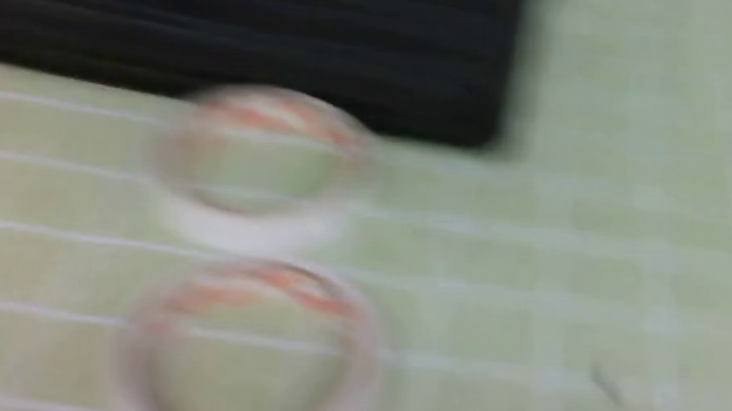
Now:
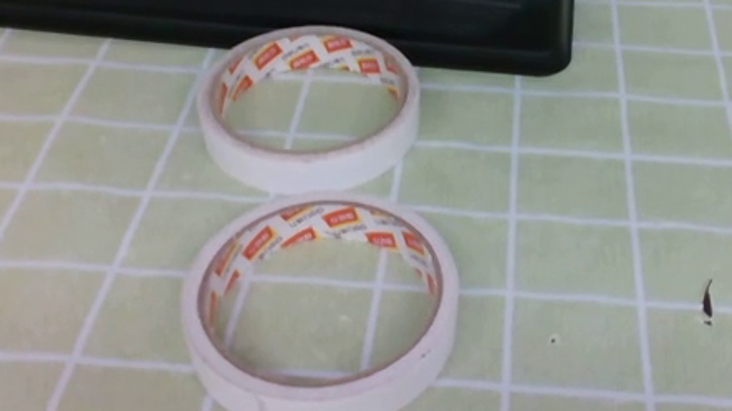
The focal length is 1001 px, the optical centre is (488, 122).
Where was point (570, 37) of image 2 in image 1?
[510, 117]
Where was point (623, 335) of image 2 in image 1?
out of view
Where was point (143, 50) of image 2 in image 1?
[107, 97]
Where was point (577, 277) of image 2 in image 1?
[490, 352]
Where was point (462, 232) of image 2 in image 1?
[390, 300]
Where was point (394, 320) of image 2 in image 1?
[317, 380]
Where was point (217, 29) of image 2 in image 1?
[186, 82]
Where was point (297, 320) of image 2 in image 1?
[226, 373]
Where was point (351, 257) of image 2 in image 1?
[284, 316]
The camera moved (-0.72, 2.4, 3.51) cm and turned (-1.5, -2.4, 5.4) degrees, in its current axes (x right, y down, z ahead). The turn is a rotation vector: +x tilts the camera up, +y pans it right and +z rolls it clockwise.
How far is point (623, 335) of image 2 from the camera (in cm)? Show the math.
Same point in image 1: out of view, so can't triangulate
Estimated depth ≈ 36.4 cm
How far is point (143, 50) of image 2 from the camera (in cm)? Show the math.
Same point in image 1: (107, 97)
Lens distortion: small
Without the rotation = (107, 97) rotated by (1.5, 2.4, -5.4) degrees = (152, 105)
Disparity in y = 105 − 50 = 55 px
Pixels from centre = 105 − 122 = -17 px
Depth = (focal length × move down − pixels from centre × move ahead) ÷ disparity = (1001 × 2.4 − (-17) × 3.51) ÷ 55 = (2402.4 − (-59.67)) ÷ 55 = 2462.07 ÷ 55 = 44.8 cm
